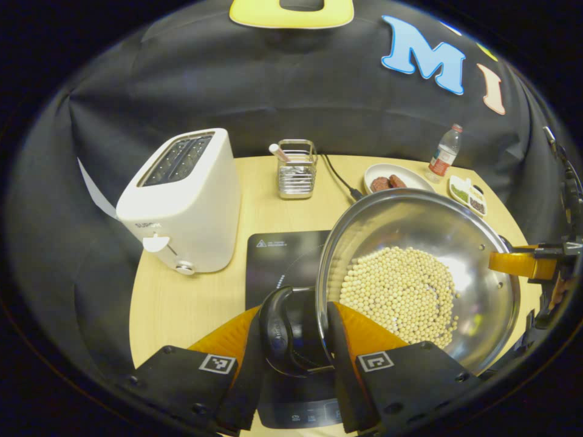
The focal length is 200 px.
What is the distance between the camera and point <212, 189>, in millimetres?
233 mm.
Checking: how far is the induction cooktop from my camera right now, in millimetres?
267 mm.
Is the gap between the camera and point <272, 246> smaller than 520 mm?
Yes.
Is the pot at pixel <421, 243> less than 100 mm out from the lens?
No.
